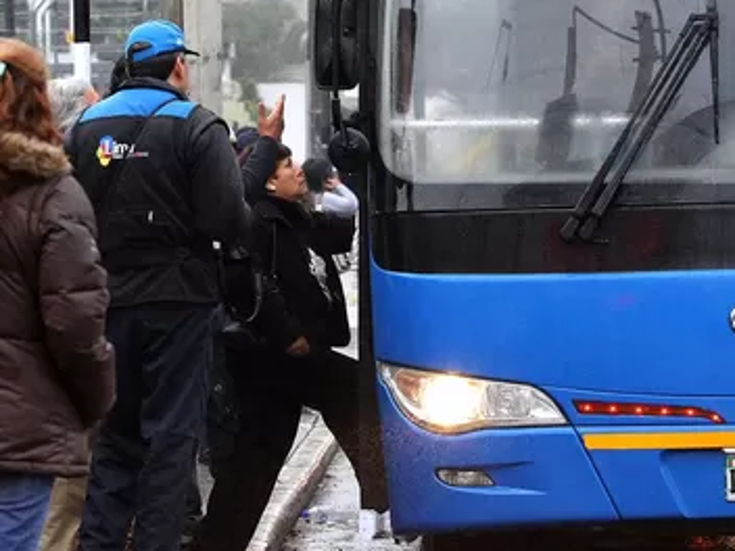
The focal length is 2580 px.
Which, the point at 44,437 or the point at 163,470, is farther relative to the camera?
the point at 163,470

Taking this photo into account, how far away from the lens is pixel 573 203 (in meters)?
8.57

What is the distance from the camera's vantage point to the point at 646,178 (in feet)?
28.0

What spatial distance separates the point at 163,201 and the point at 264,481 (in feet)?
4.82

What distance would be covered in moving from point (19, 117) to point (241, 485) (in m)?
3.72

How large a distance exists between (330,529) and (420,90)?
3898mm

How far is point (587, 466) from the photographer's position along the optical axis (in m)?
8.57

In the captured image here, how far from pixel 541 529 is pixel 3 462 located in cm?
314

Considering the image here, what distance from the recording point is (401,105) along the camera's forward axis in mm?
8818

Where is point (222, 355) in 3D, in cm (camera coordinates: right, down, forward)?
(-55, 31, 987)

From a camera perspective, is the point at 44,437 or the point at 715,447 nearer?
the point at 44,437

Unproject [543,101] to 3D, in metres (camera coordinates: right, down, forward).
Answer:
(0.59, -0.59, 8.67)

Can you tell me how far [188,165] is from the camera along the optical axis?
8591 millimetres

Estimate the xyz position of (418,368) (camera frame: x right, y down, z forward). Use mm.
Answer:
(172, 313, 8733)

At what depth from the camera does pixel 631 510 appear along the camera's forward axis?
8.58 metres

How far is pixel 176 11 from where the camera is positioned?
1430cm

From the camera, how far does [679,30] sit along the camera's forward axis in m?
8.63

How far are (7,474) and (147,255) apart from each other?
2684 millimetres

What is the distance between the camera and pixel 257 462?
9.59 metres

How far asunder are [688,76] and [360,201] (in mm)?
1658

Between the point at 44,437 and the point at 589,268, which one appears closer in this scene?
the point at 44,437
